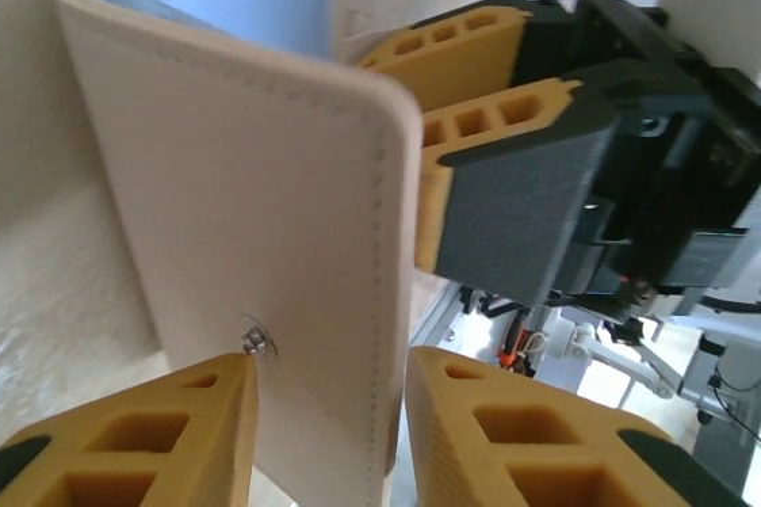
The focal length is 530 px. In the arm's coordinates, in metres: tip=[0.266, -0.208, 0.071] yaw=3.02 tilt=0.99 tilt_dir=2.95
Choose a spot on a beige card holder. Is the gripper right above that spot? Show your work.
Beige card holder: at (263, 164)
Where the gripper would land: (326, 371)
Error right in the image ≈ -0.006 m
Error up in the image ≈ 0.043 m
Image right, in the arm's axes = (cos(yaw), sin(yaw)) = (cos(3.02), sin(3.02)) = (-0.993, 0.121)
Image up, in the arm's axes = (-sin(yaw), cos(yaw)) = (-0.121, -0.993)
Move = error right * image right + error up * image up = -0.006 * (-0.993, 0.121) + 0.043 * (-0.121, -0.993) = (0.001, -0.043) m
New position = tip + move = (0.266, -0.208) + (0.001, -0.043) = (0.267, -0.251) m
Distance to move = sqrt(0.001^2 + (-0.043)^2) = 0.043 m
Lined up (within 0.02 m)? 0.043 >= 0.02, so no
